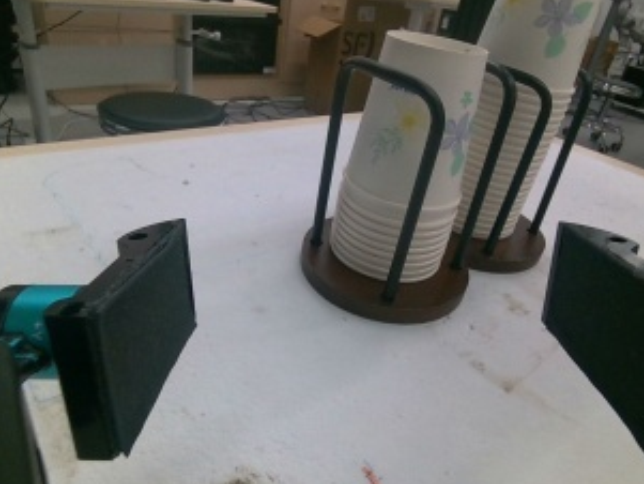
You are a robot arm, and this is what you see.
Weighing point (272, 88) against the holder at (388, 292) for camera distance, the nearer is the holder at (388, 292).
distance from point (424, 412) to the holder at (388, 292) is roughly 7 cm
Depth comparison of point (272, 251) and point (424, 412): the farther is point (272, 251).
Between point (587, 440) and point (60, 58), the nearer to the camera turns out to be point (587, 440).
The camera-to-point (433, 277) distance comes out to 29 cm.
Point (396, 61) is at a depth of 23 cm.
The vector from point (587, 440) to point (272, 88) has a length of 290 cm.
